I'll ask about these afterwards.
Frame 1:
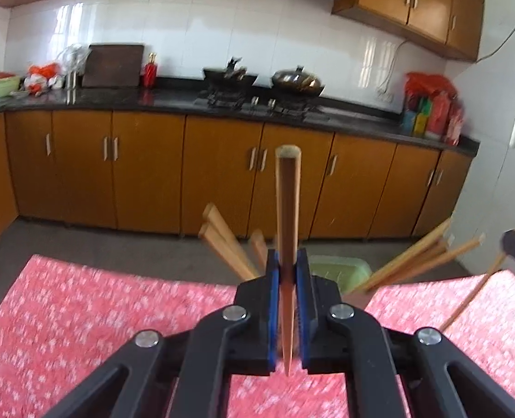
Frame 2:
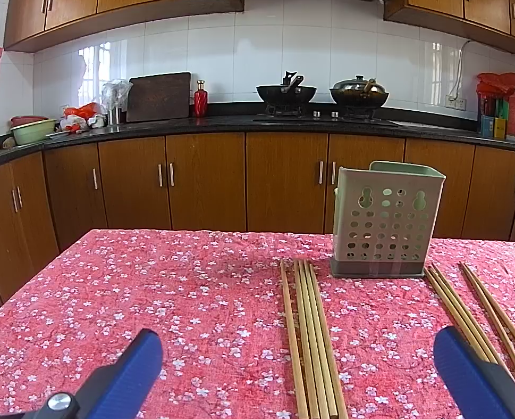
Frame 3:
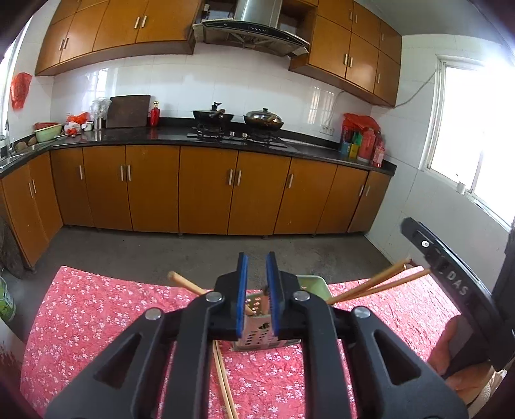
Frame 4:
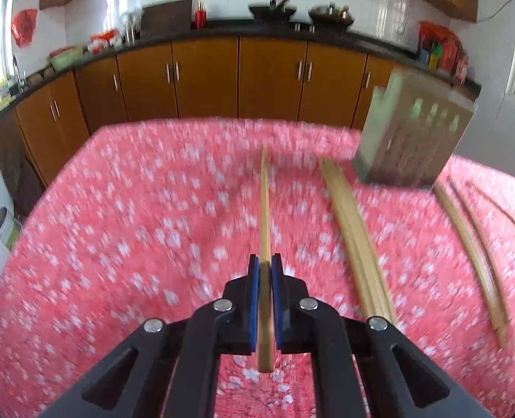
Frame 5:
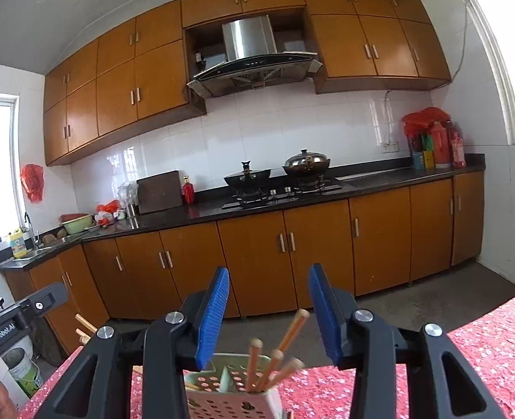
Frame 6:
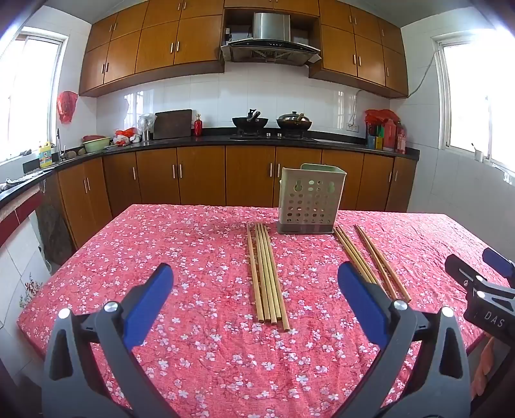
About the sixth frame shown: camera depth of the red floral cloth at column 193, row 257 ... 317 mm.
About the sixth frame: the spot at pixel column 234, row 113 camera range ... 1751 mm.
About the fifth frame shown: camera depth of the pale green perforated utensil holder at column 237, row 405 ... 203 mm.
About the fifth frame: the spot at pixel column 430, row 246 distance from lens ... 1245 mm.
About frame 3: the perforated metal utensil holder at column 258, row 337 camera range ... 250 mm.
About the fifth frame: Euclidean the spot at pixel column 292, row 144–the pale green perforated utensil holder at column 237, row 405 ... 1701 mm.
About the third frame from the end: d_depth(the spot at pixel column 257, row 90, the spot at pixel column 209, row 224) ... 953 mm.
